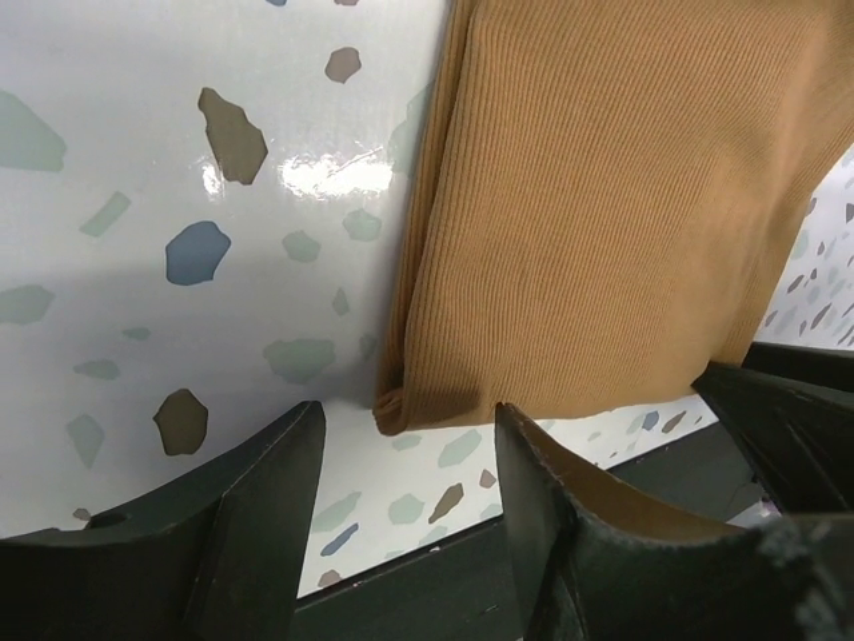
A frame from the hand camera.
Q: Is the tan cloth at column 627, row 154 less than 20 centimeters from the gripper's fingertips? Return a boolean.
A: True
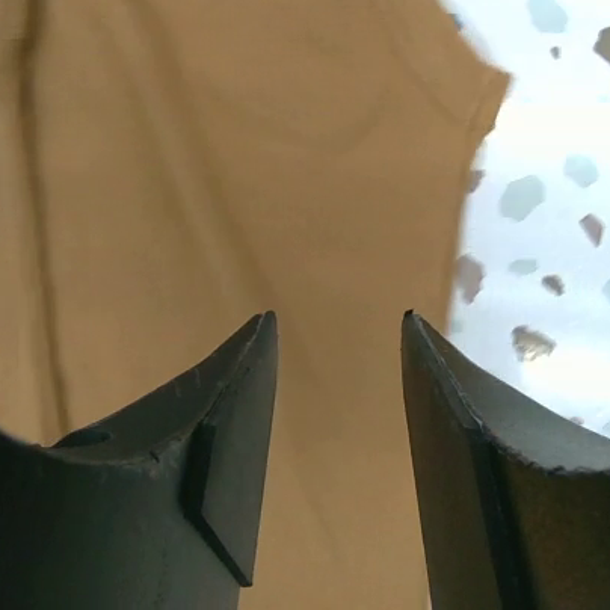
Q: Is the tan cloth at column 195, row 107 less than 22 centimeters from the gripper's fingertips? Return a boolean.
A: True
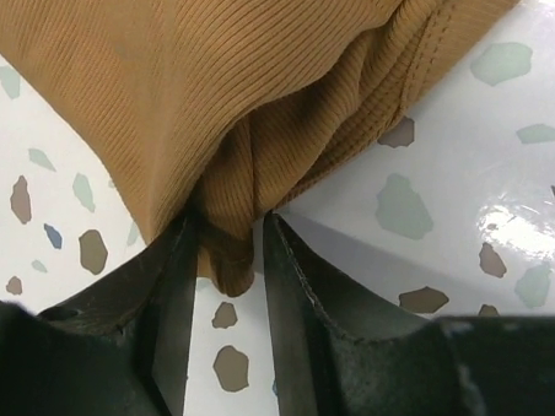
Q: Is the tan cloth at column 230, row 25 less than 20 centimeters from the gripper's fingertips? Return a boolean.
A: True
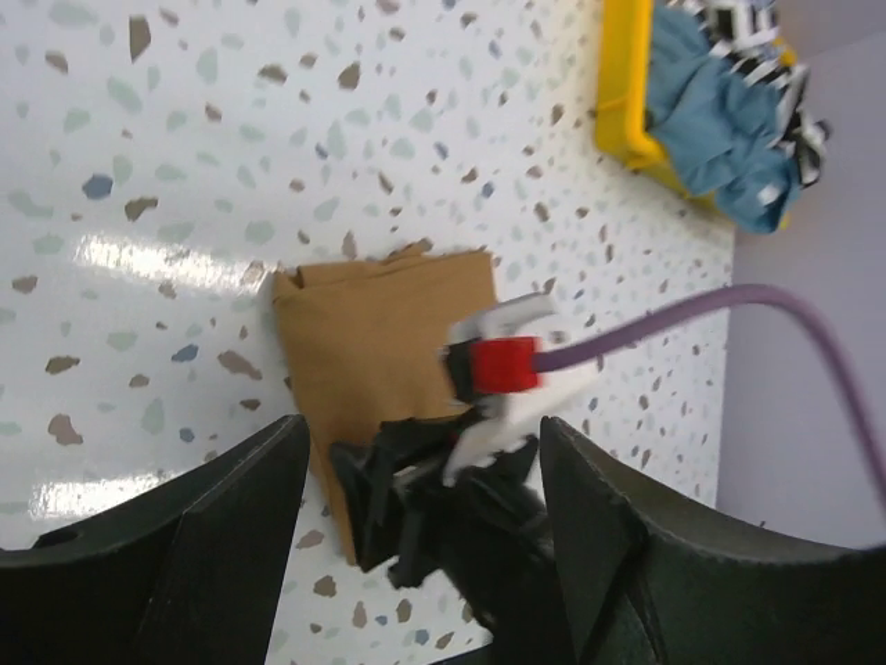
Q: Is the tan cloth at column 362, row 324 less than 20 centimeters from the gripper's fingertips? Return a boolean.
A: False
